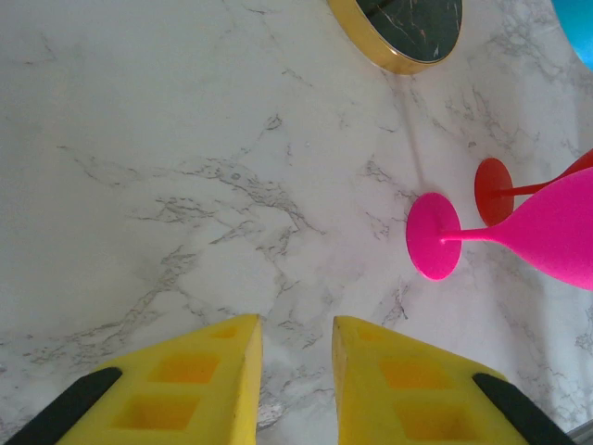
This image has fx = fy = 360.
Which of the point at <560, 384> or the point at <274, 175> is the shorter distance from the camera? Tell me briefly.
The point at <274, 175> sits closer.
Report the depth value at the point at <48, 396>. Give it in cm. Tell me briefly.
I'd say 15.4 centimetres.
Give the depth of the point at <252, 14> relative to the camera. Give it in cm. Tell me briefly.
22.4 centimetres, roughly.
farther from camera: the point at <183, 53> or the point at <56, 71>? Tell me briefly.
The point at <183, 53> is the more distant one.
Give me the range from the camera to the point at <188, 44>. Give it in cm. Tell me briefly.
I'd estimate 20.0 centimetres.
